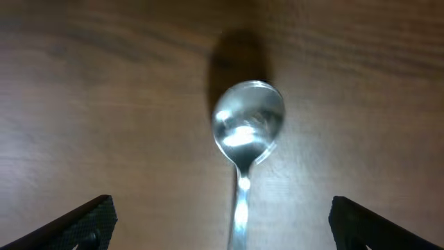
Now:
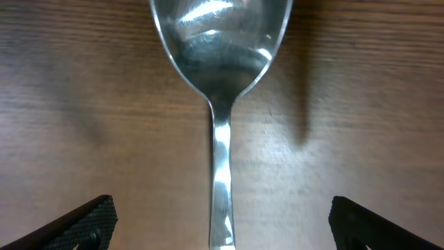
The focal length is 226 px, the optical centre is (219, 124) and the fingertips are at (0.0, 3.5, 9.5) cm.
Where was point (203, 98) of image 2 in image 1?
[232, 163]
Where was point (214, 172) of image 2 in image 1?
[235, 208]
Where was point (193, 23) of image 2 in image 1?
[233, 125]
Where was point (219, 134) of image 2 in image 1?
[241, 184]
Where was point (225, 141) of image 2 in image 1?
[244, 189]
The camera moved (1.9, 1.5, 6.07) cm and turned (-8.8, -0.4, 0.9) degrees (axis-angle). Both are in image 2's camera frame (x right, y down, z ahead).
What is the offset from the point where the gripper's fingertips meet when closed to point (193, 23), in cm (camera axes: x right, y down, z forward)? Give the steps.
In image 1: (233, 125)
Lens distortion: small
Corrected for the turn = (233, 125) rotated by (8.8, 0.4, -0.9) degrees = (234, 90)
Parallax in y = 90 - 23 = 67 px
Pixels from centre = 90 - 124 = -34 px
Depth = (focal length * move down - pixels from centre * move ahead) / parallax = (226 * 1.5 - (-34) * 6.07) / 67 = (339 - (-206.38)) / 67 = 545.38 / 67 = 8.1 cm
Right of the camera = (x - centre x) * depth / focal length = (193 - 219) * 8.1 / 226 = -0.9 cm
Down from the camera = (y - centre y) * depth / focal length = (23 - 124) * 8.1 / 226 = -3.6 cm
From the fingertips = (right, down, depth) - fingertips = (-0.9, -3.6, 8.1) - (0.0, 3.5, 9.5) = (-0.9, -7.1, -1.4) cm
Is that point where the fingertips would close? no
